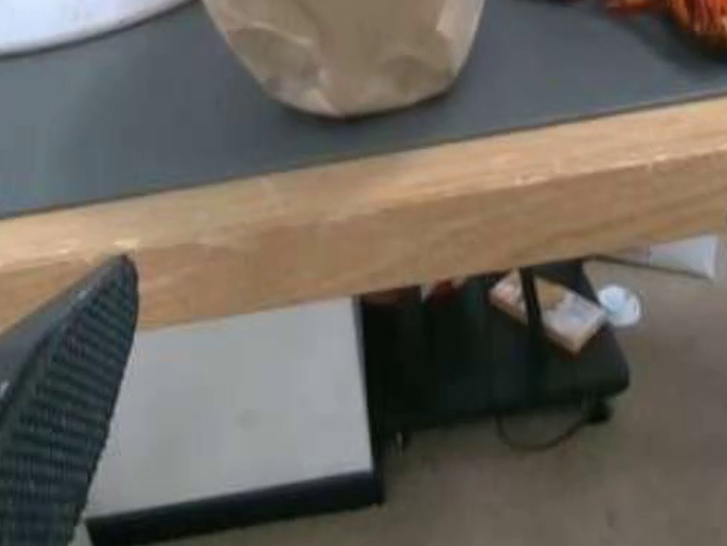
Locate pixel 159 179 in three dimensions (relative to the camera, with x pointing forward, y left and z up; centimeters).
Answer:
(21.9, 6.3, 2.2)

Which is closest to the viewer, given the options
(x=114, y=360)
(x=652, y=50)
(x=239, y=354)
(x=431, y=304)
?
(x=114, y=360)

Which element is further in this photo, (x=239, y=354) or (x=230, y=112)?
(x=239, y=354)

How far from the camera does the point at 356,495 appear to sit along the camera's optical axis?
112.9 cm

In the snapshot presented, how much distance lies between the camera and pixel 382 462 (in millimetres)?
1190

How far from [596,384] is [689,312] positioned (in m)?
0.309

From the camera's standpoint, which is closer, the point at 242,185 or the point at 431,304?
the point at 242,185

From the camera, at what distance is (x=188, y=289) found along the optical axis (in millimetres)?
199

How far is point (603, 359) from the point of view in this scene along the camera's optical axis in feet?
3.921

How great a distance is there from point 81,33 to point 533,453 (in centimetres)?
97.0

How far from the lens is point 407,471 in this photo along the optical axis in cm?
117.2

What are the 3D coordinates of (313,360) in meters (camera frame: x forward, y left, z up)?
(1.056, 0.073, -0.094)

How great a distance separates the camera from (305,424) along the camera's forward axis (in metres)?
1.095

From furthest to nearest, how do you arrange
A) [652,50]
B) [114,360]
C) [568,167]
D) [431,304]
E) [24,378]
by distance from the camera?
[431,304]
[652,50]
[568,167]
[114,360]
[24,378]

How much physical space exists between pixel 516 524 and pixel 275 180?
0.946m

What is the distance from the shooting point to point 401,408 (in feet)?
3.890

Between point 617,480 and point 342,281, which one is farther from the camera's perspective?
point 617,480

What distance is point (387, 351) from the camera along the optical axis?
126.5 centimetres

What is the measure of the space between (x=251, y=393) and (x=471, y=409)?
1.157 ft

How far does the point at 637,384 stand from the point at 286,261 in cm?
115.8

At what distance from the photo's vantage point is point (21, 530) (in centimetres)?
8.8

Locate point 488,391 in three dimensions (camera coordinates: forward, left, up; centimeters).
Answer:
(118.4, -20.4, -14.3)

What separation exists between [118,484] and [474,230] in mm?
1050
